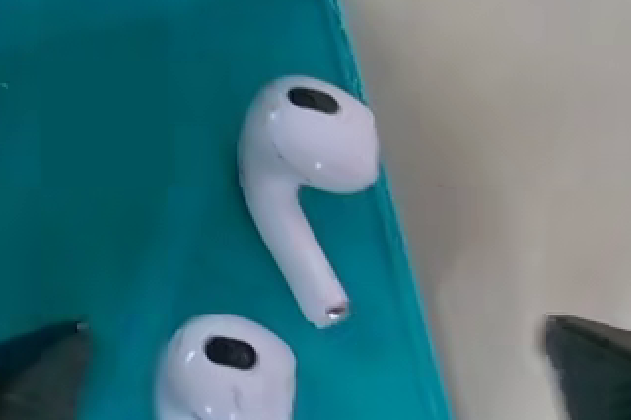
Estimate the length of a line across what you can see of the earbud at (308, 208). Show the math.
Actual size: about 3.4 cm
Edges: (308, 77), (308, 318)
Size in the image = 318 - 77 = 241 px
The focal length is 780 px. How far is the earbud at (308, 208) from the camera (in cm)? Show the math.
Depth = focal length * actual size / size in the image = 780 * 3.4 / 241 = 11.0 cm
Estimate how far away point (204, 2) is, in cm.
12.3
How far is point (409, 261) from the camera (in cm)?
12.9
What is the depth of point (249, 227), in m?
0.121
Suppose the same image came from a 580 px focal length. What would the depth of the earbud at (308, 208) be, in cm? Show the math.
Depth = focal length * actual size / size in the image = 580 * 3.4 / 241 = 8.2 cm
